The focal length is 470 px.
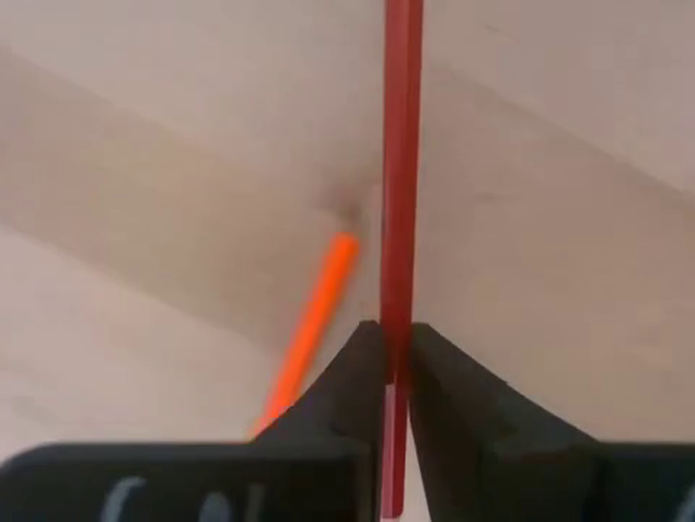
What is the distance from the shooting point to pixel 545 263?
0.132 meters

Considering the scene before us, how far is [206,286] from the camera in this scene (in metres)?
0.142

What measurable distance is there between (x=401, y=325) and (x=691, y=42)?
0.103m

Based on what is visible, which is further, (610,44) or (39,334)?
(39,334)

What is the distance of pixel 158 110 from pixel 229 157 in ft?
0.075

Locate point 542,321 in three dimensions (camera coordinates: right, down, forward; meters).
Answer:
(0.057, 0.018, 0.137)

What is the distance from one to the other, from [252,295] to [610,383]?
0.364 feet

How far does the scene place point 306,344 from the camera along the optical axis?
14.3 cm

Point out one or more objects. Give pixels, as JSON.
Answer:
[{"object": "red pencil", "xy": [401, 174]}]

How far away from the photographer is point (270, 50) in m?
0.124

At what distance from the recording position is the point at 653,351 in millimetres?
137

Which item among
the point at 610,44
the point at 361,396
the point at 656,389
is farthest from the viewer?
the point at 656,389

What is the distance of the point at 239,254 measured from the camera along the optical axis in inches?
5.46

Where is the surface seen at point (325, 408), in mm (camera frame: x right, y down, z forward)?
(-3, 19, 62)

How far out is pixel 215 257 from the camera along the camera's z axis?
140 millimetres

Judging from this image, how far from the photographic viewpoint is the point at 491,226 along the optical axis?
0.131m

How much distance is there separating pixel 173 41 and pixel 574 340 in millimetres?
140

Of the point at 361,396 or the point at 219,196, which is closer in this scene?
the point at 361,396
